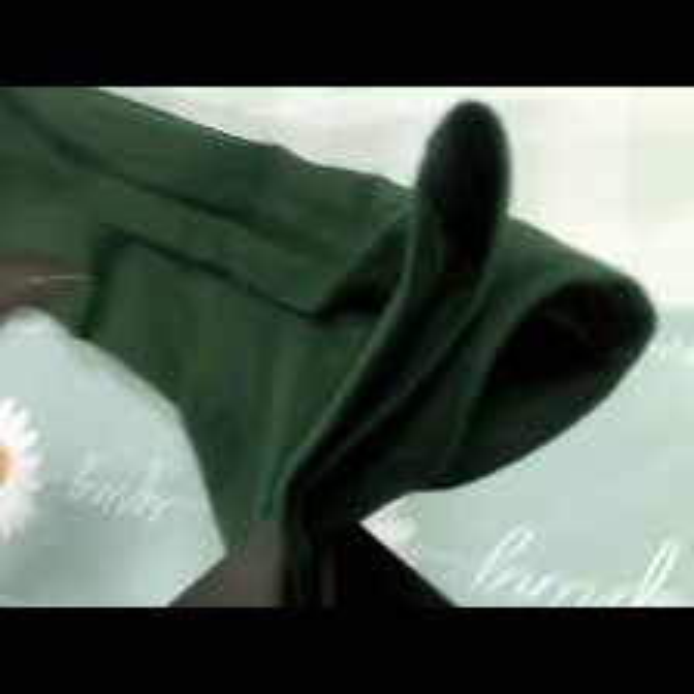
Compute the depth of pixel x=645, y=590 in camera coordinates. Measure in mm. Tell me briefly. The distance from the camera to pixel x=645, y=590 is 328 mm.
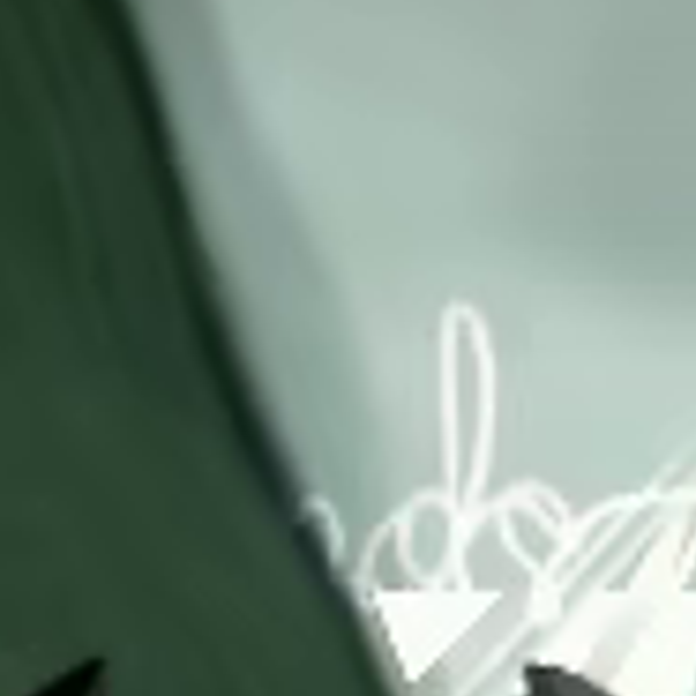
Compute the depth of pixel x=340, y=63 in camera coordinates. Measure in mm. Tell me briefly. The distance from the camera to pixel x=340, y=63 is 206 mm.
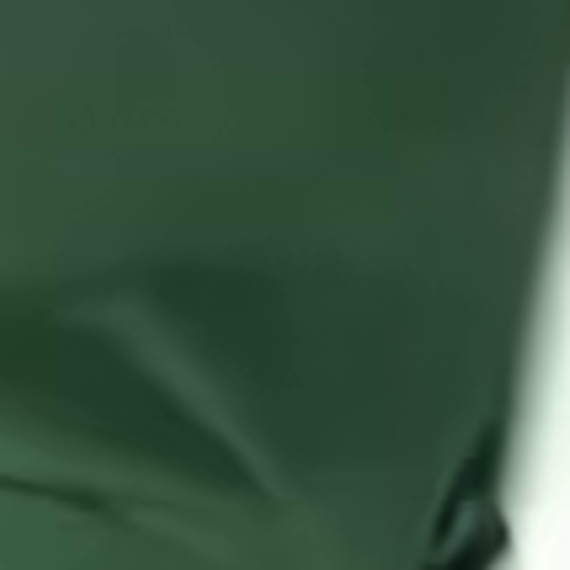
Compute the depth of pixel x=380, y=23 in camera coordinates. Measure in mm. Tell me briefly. The distance from the camera to pixel x=380, y=23 is 205 mm.
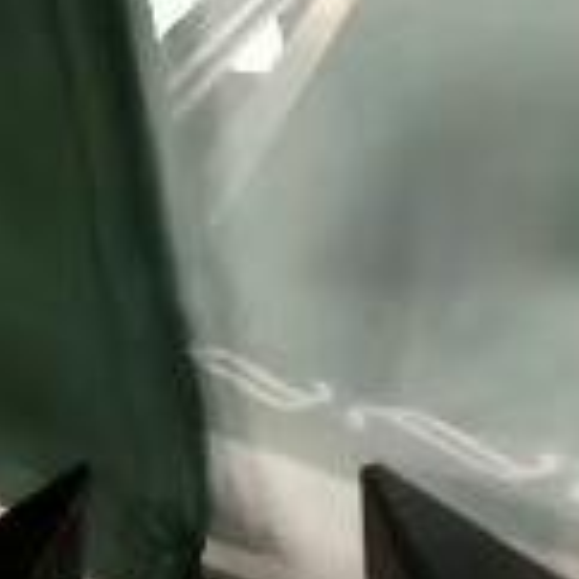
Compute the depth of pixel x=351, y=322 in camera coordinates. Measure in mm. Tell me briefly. The distance from the camera to pixel x=351, y=322 is 173 mm.
